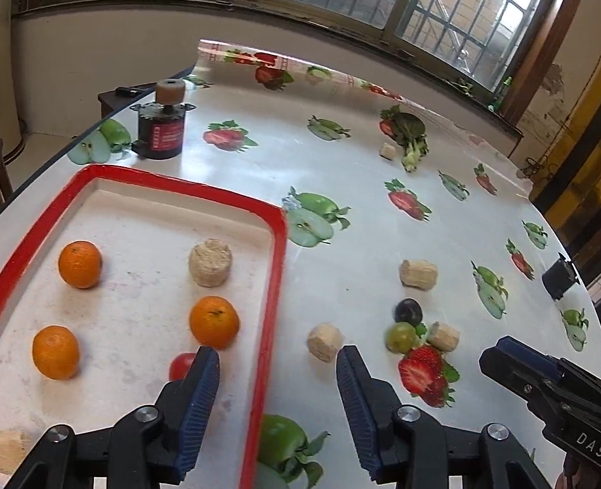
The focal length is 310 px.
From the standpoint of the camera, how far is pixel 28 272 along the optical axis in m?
0.178

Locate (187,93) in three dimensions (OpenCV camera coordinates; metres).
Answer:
(-0.188, -0.265, 0.469)

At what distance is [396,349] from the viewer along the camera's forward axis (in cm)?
24.4

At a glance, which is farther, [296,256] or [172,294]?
[296,256]

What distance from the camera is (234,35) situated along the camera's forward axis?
109.7 centimetres

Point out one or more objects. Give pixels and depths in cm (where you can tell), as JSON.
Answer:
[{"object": "red label", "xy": [161, 131], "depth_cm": 30.7}, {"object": "red-rimmed white tray", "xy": [278, 265], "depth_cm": 24.5}, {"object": "small red fruit", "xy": [181, 365]}]

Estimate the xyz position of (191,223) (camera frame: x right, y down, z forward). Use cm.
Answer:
(-9.9, -2.1, 27.5)

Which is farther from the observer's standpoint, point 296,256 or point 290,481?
point 296,256

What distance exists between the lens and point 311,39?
3.608 feet

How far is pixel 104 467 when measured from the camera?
5.4 cm

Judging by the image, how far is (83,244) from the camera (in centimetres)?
19.0

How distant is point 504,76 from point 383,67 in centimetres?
62.5

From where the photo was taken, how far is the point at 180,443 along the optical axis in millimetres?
64

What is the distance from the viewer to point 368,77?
3.887 feet

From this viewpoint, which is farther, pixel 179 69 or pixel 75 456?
pixel 179 69

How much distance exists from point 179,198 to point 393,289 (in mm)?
228

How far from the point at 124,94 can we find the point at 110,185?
40.72 inches

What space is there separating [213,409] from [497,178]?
80.1cm
